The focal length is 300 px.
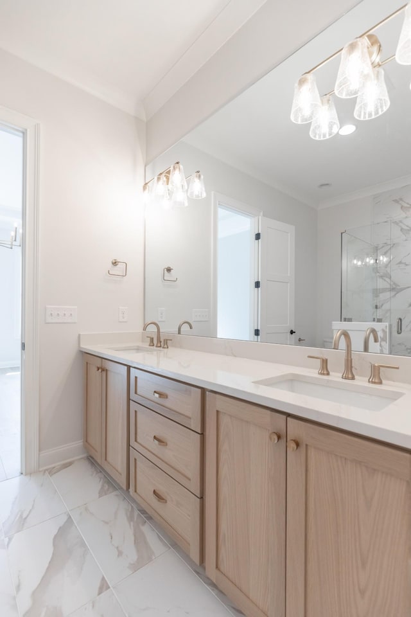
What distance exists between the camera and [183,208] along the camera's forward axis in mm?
2184

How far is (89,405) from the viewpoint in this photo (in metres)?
2.05

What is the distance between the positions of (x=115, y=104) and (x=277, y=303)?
6.66 feet

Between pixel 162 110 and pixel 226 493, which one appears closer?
pixel 226 493

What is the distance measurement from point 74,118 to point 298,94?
1607mm

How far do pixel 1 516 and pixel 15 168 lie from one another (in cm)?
343

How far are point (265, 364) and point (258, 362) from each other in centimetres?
8

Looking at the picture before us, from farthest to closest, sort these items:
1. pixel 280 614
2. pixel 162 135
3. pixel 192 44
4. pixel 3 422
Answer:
pixel 3 422 > pixel 162 135 > pixel 192 44 > pixel 280 614

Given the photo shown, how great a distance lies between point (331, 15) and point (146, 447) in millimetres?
2098

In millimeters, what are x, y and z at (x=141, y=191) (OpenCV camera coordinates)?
(-535, -980, 2479)

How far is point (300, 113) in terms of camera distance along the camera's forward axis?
4.44ft

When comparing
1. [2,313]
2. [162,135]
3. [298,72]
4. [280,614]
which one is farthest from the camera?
[2,313]

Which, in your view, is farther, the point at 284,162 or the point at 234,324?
the point at 234,324

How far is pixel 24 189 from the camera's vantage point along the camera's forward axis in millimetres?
1895

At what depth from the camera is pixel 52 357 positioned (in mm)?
2010

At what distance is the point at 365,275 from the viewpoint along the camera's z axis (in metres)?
1.19

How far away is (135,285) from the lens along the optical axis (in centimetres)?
245

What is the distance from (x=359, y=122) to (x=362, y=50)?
24 cm

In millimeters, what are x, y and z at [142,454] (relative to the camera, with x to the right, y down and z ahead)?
(-309, 717, 1461)

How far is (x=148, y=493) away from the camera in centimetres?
141

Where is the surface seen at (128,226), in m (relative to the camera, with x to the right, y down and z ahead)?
(-0.63, -0.66, 2.40)

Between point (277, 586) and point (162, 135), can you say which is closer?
point (277, 586)

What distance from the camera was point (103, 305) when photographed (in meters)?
2.26
